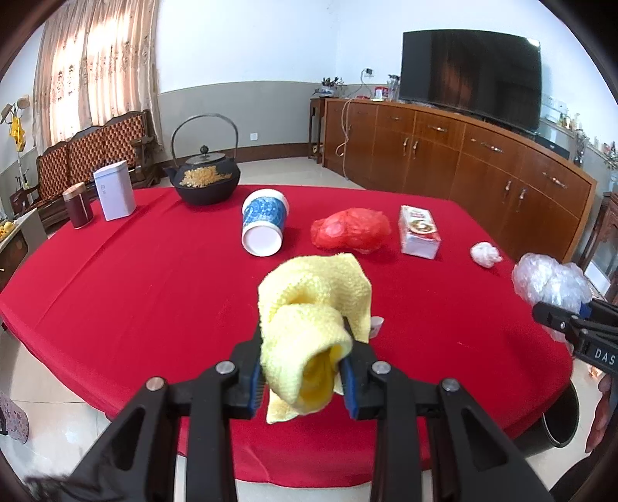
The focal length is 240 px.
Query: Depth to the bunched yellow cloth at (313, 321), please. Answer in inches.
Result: 3
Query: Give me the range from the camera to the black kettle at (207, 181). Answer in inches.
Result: 16
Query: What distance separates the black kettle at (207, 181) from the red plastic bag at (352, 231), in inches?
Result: 12
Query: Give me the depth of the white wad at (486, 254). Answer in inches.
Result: 11
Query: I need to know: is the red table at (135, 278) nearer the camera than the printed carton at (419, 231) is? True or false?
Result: true
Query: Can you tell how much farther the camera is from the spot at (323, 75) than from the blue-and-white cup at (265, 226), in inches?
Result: 72
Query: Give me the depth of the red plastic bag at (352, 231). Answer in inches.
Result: 12
